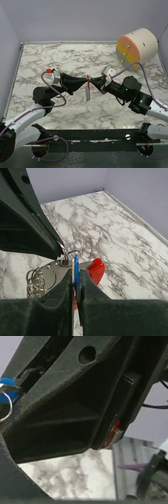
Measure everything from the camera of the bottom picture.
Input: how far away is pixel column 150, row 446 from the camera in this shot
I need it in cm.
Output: about 86.8 cm
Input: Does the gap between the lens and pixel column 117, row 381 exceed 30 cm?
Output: no
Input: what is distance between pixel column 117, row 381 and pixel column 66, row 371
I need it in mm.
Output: about 32 mm
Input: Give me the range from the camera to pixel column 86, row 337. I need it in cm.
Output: about 17.4 cm
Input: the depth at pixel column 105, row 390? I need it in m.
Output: about 0.196 m
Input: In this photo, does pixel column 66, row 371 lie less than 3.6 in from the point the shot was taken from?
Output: no
